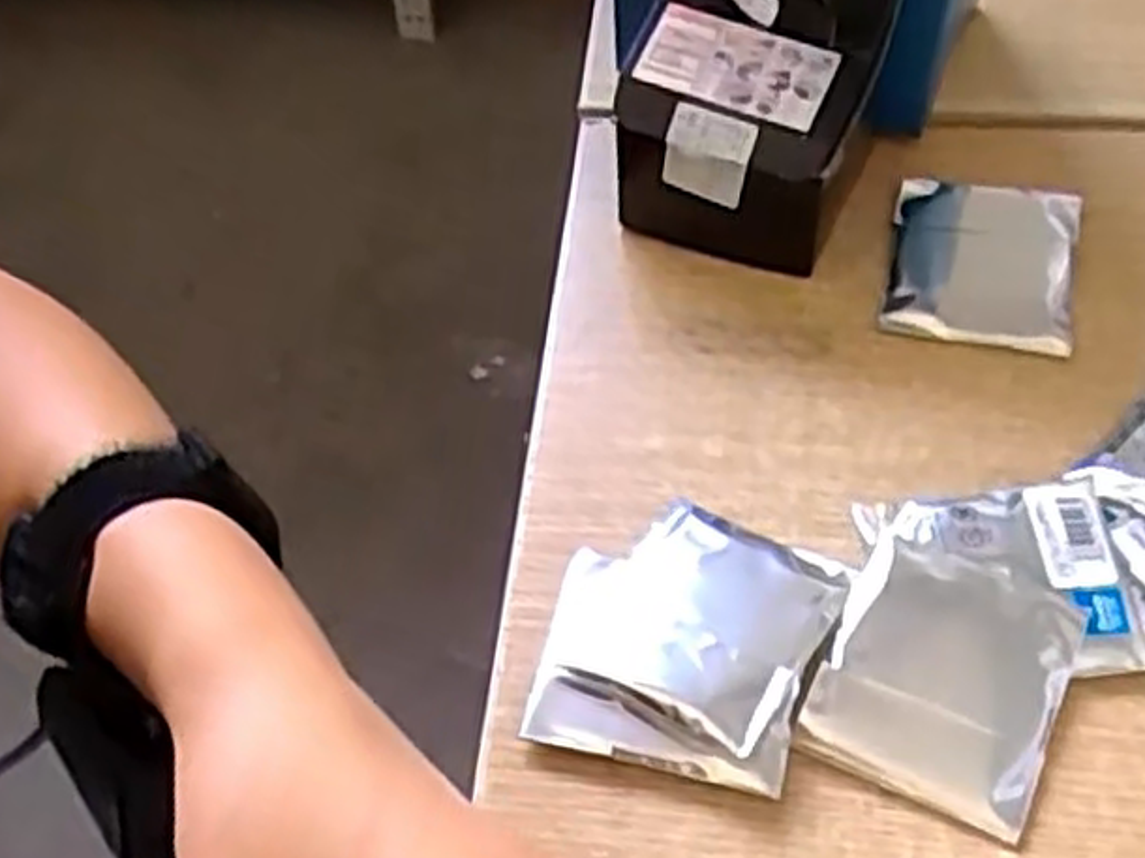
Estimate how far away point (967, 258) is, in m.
0.471
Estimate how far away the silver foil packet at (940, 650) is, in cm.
38.4
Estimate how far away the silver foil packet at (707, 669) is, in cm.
39.2
